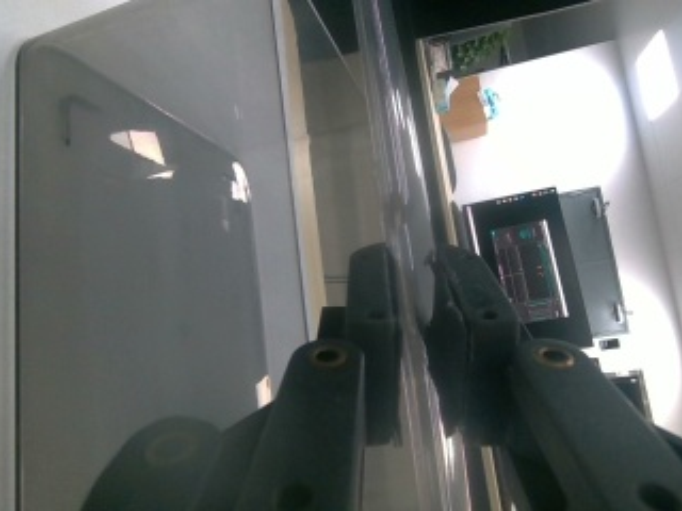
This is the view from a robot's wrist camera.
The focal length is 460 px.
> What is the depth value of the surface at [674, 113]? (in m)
3.23 m
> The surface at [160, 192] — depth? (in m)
0.23 m
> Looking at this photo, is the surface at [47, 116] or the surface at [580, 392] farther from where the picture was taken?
The surface at [47, 116]
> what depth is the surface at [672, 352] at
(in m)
3.55 m
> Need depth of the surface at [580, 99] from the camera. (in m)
3.76 m
